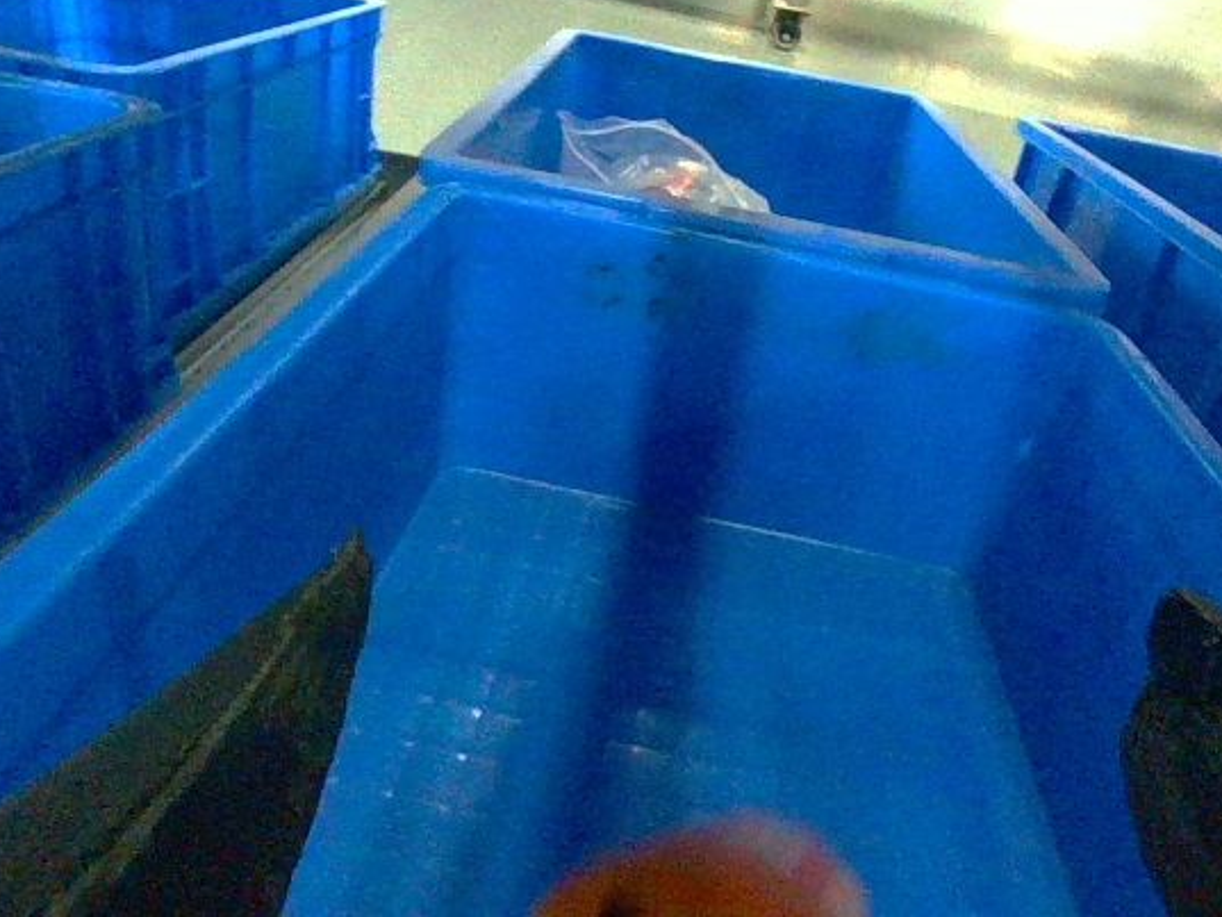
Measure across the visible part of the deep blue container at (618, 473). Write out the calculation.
Actual span: about 27.7 cm
Edges: (618, 201), (618, 843)
Span in the image = 843 - 201 = 642 px
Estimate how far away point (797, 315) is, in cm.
43.7
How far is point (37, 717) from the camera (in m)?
0.182
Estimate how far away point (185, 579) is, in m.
0.233
